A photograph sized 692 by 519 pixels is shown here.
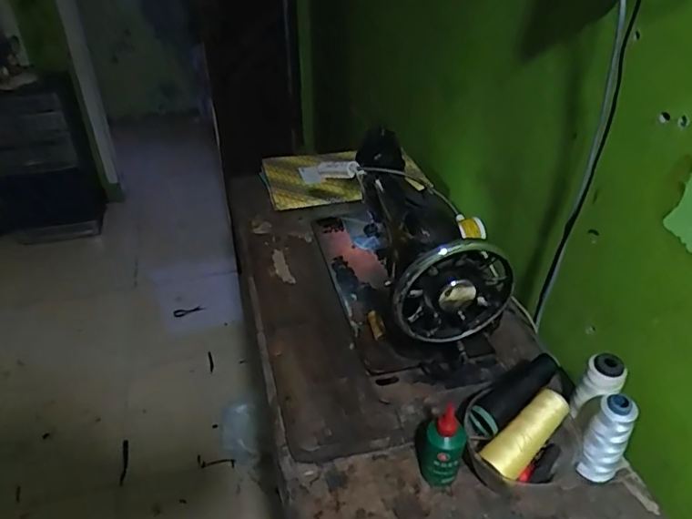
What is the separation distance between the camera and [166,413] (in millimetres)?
1572

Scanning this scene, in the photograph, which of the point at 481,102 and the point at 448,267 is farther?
the point at 481,102

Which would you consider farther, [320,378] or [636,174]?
[320,378]

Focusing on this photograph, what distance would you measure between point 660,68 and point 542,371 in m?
0.338

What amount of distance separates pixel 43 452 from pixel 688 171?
1576mm

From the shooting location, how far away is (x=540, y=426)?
59.4 centimetres

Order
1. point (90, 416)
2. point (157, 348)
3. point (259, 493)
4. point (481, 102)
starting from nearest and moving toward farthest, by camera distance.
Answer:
point (481, 102)
point (259, 493)
point (90, 416)
point (157, 348)

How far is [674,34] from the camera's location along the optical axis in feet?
1.768

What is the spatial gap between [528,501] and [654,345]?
0.753ft

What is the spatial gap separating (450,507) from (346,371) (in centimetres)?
19.9

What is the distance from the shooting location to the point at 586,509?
0.594 meters

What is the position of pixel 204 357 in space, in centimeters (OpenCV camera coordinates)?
(-43.1, 29.8, 170.4)

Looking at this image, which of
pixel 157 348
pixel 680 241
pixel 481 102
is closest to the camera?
pixel 680 241

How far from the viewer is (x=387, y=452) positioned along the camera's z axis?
64.7 cm

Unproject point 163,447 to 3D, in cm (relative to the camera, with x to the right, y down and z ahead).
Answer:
(-48.2, 49.6, 147.7)

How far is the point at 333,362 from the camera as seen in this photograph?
2.368ft

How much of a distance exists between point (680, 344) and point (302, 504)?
17.31 inches

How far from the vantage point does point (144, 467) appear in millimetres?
1438

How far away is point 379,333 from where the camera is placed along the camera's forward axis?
29.48 inches

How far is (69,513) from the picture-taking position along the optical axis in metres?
1.321

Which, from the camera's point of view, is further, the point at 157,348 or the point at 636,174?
the point at 157,348

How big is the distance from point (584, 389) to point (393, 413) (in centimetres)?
21.6

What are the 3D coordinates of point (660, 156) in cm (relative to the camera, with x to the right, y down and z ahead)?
(32.5, -10.7, 57.8)
